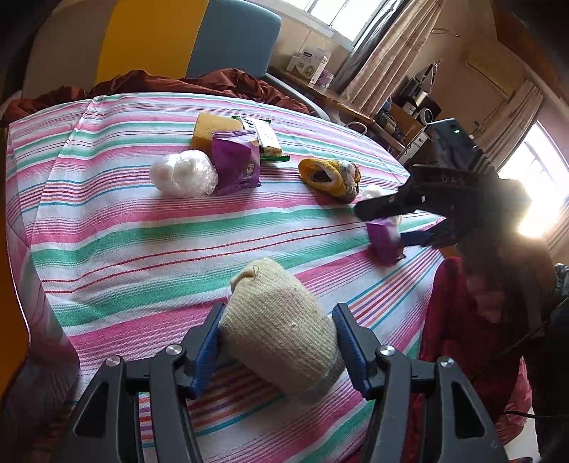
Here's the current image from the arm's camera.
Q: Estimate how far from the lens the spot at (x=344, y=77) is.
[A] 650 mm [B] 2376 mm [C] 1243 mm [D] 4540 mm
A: C
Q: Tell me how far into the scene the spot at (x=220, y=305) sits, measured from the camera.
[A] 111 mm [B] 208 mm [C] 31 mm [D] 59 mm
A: A
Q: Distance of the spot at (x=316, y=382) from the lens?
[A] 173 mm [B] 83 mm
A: B
